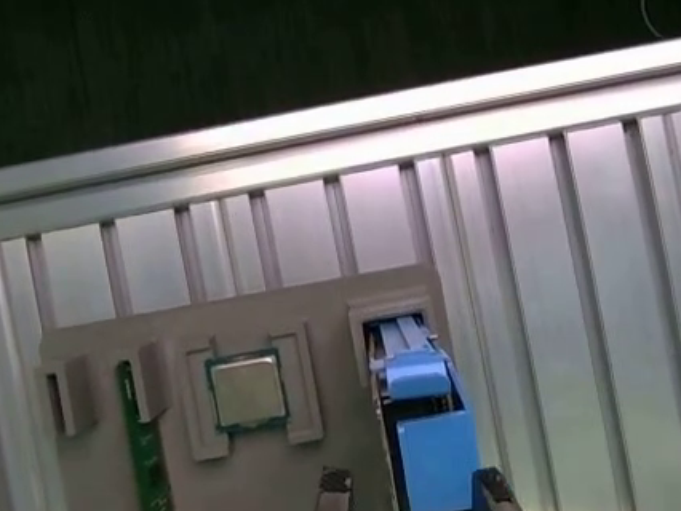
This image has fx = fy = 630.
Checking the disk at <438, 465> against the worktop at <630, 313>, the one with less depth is the disk.
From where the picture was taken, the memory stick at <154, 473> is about 31.7 cm away.
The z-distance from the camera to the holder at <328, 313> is 32.2 cm.
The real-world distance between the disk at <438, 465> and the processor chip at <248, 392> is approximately 15.9 cm.
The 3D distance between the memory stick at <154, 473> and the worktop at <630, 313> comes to 25.3 cm.
